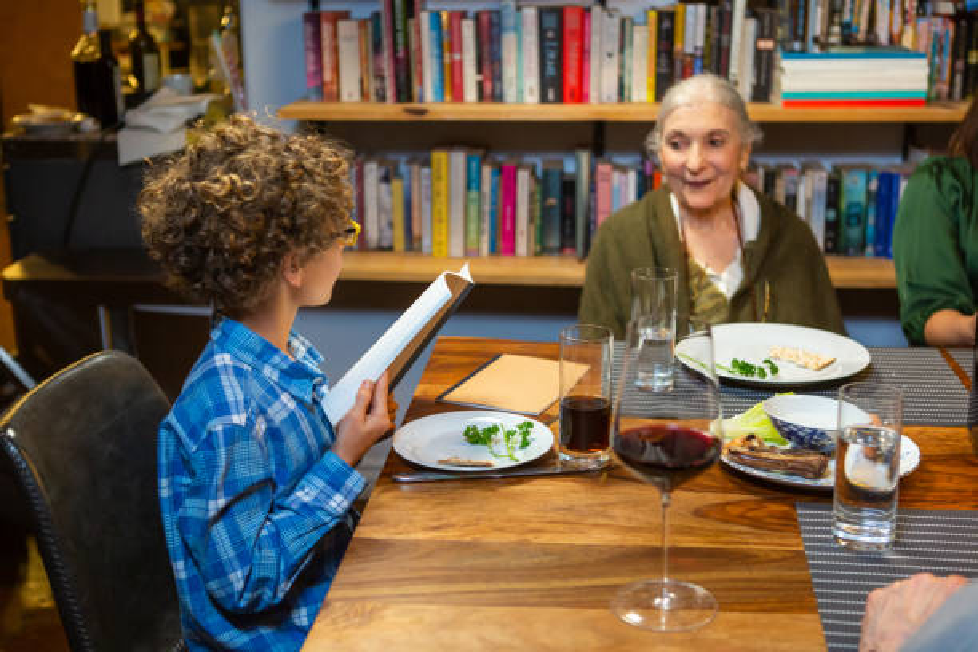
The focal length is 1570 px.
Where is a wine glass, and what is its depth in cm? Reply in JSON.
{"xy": [665, 464], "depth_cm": 127.5}
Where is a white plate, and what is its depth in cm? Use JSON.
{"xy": [777, 336], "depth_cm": 192.7}
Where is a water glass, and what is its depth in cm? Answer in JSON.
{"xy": [868, 465], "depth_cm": 139.6}
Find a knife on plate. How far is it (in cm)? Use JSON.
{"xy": [492, 473], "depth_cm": 155.0}
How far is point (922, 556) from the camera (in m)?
1.389
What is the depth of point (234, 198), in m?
1.546
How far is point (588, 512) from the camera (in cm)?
147.3
